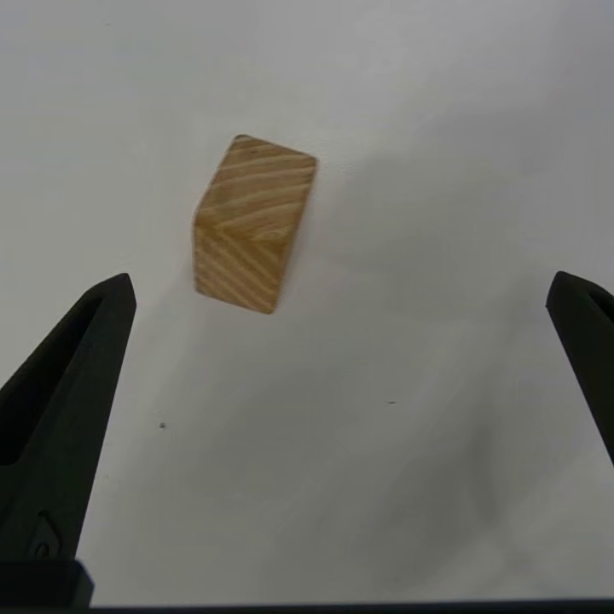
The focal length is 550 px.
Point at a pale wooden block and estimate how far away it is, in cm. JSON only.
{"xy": [250, 211], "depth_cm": 14.2}
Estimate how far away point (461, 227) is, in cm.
15.8
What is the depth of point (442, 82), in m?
0.15
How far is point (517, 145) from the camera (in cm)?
15.2
